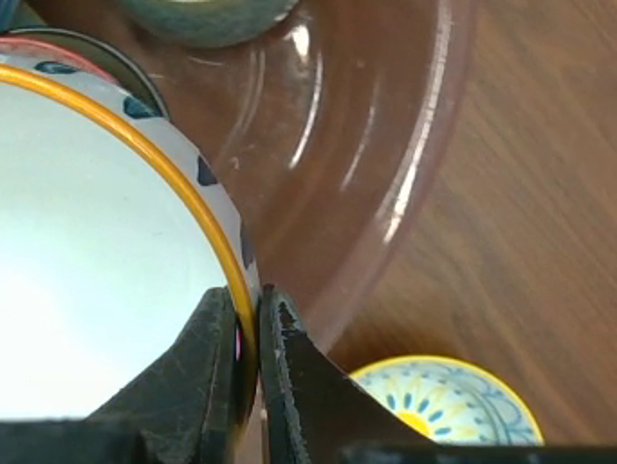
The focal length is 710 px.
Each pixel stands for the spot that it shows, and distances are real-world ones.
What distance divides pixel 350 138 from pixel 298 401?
303mm

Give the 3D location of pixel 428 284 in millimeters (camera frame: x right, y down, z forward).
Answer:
(64, 28, 390)

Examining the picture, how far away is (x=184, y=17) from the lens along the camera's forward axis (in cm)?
29.7

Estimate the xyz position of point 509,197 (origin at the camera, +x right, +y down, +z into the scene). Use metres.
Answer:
(0.107, -0.018, 0.386)

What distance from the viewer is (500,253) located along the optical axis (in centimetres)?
38.9

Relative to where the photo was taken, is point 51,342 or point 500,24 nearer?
point 51,342

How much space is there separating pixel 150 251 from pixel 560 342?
0.954 ft

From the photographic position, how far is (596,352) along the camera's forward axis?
39.6 cm

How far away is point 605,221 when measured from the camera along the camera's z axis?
1.275ft

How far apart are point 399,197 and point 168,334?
90 mm

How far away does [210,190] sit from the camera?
0.130 meters

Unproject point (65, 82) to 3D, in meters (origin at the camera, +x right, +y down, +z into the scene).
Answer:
(-0.042, -0.026, 0.119)

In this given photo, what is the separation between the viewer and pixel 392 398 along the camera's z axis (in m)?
0.378

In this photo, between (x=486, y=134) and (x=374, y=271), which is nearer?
(x=374, y=271)

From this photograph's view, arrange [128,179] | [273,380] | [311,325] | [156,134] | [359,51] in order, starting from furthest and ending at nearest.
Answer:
[359,51] → [311,325] → [128,179] → [156,134] → [273,380]

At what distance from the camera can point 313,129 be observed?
38.0 centimetres

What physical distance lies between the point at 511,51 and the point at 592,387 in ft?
0.611

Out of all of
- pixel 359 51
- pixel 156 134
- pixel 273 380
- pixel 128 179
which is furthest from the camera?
pixel 359 51

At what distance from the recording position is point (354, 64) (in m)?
0.377

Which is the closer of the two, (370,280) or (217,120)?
(370,280)

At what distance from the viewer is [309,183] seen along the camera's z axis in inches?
15.07

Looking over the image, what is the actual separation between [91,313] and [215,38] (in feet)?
0.604

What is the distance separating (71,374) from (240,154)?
0.722 ft
